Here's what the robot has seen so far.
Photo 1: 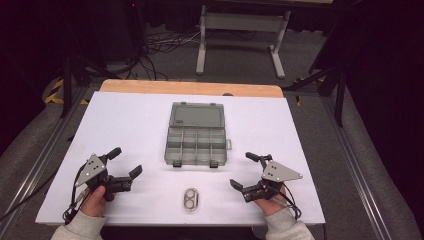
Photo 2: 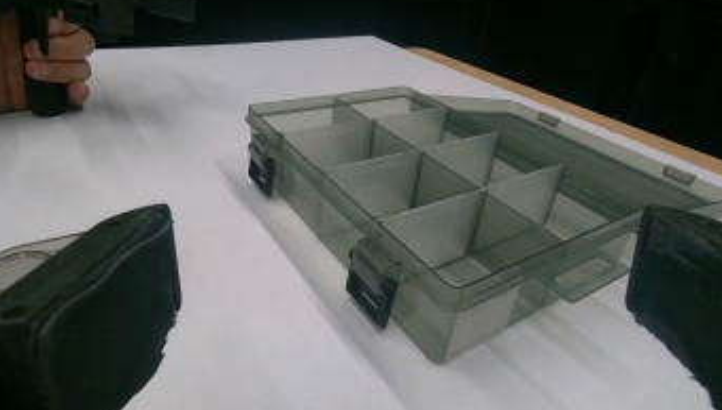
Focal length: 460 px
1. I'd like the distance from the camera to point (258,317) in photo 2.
About 7.8 inches from the camera.
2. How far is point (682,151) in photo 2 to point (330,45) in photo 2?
About 16.7 inches.
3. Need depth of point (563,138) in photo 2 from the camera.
Its depth is about 15.2 inches.
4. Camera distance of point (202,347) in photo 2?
Roughly 7.2 inches.
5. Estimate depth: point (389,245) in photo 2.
About 7.2 inches from the camera.
